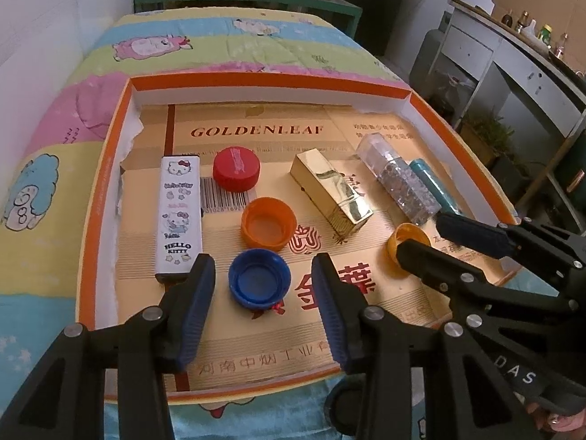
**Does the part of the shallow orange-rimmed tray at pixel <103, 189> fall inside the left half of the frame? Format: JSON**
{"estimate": "yes"}

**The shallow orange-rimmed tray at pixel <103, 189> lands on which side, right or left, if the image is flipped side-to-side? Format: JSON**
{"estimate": "right"}

